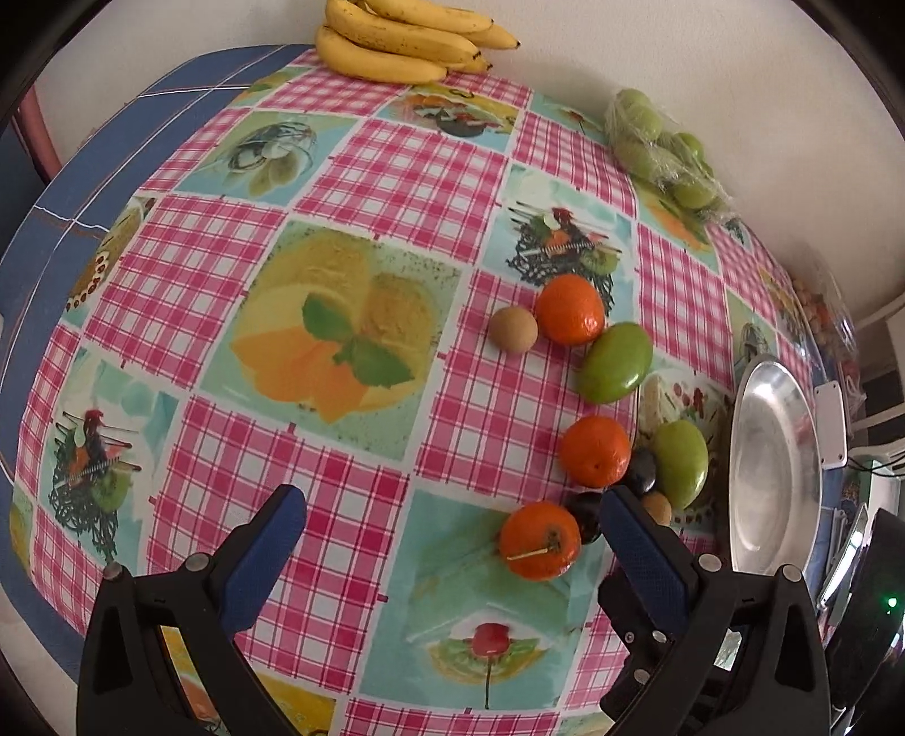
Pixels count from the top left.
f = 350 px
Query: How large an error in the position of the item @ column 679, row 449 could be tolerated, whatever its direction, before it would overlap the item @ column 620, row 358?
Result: roughly 29mm
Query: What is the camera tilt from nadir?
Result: roughly 23 deg
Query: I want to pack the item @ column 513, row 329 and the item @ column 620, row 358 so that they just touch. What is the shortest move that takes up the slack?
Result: roughly 28mm
